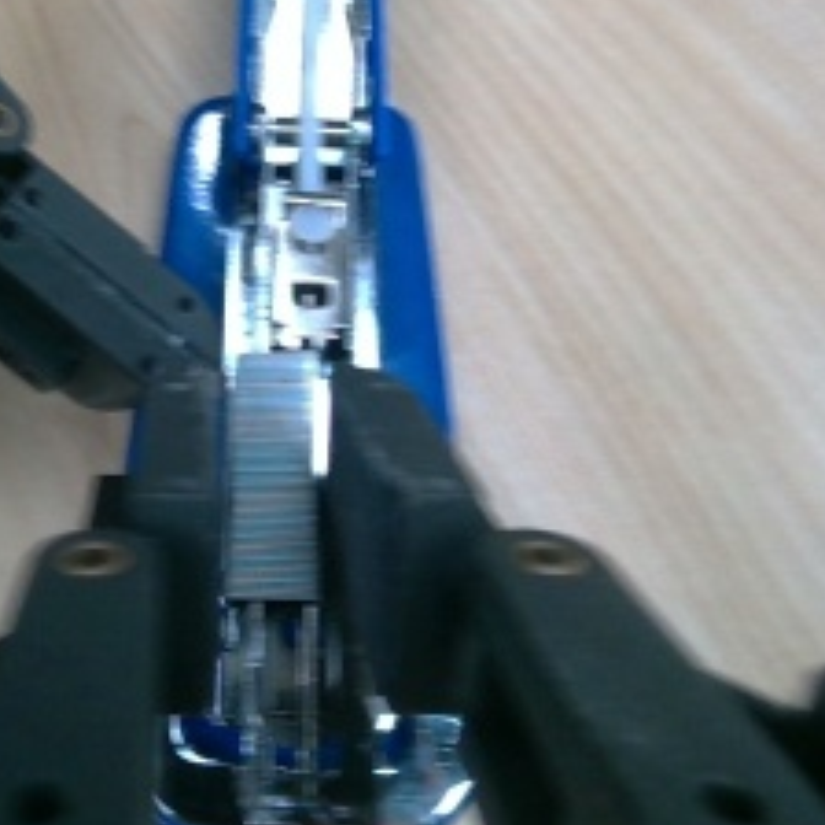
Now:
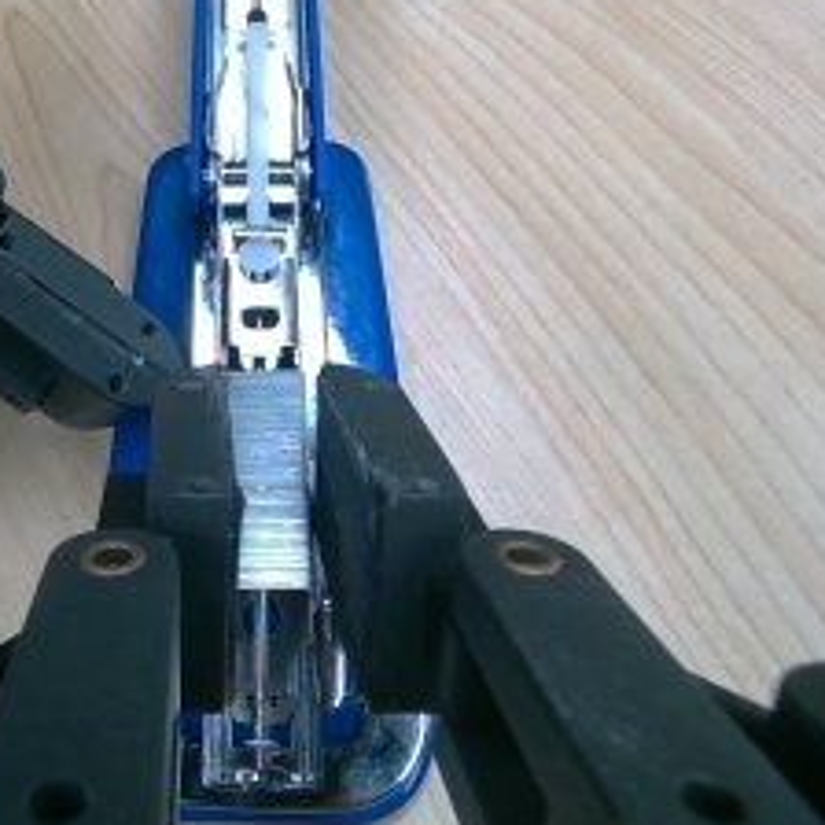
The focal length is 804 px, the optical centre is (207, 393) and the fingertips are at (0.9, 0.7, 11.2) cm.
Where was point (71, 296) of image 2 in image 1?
[104, 263]
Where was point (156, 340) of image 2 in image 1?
[195, 317]
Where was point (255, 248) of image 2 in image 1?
[308, 216]
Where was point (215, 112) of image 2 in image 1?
[262, 61]
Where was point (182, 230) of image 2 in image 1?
[220, 191]
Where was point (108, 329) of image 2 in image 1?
[142, 303]
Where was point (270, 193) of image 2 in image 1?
[322, 155]
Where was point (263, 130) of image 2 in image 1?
[316, 85]
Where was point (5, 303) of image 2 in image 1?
[30, 269]
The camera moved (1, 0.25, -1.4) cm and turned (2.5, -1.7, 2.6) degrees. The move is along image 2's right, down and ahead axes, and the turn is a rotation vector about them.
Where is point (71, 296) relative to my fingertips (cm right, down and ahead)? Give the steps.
Match in image 1: (104, 263)
Lens distortion: small
Corrected for the turn = (104, 263) rotated by (-2.5, 1.7, -2.6) degrees = (124, 303)
Disparity in x = 124 − 71 = 53 px
Pixels from centre = 124 − 207 = -83 px
Depth = (focal length × move right − pixels from centre × move ahead) / disparity = (804 × 1 − (-83) × (-1.4)) / 53 = (804 − 116.2) / 53 = 687.8 / 53 = 13.0 cm
Right of the camera = (x − centre x) × depth / focal length = (71 − 207) × 13.0 / 804 = -2.2 cm
Down from the camera = (y − centre y) × depth / focal length = (296 − 393) × 13.0 / 804 = -1.6 cm
From the fingertips = (right, down, depth) − fingertips = (-2.2, -1.6, 13.0) − (0.9, 0.7, 11.2) = (-3.1, -2.3, 1.8) cm
Would closing now pinch that exact spot? no
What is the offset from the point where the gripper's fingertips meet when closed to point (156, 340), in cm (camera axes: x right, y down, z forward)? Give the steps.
Match in image 1: (195, 317)
Lens distortion: small
Corrected for the turn = (195, 317) rotated by (-2.5, 1.7, -2.6) degrees = (216, 352)
Disparity in x = 216 − 156 = 60 px
Pixels from centre = 216 − 207 = 9 px
Depth = (focal length × move right − pixels from centre × move ahead) / disparity = (804 × 1 − 9 × (-1.4)) / 60 = (804 − (-12.6)) / 60 = 816.6 / 60 = 13.6 cm
Right of the camera = (x − centre x) × depth / focal length = (156 − 207) × 13.6 / 804 = -0.9 cm
Down from the camera = (y − centre y) × depth / focal length = (340 − 393) × 13.6 / 804 = -0.9 cm
From the fingertips = (right, down, depth) − fingertips = (-0.9, -0.9, 13.6) − (0.9, 0.7, 11.2) = (-1.8, -1.6, 2.4) cm
Would closing now pinch that exact spot? no
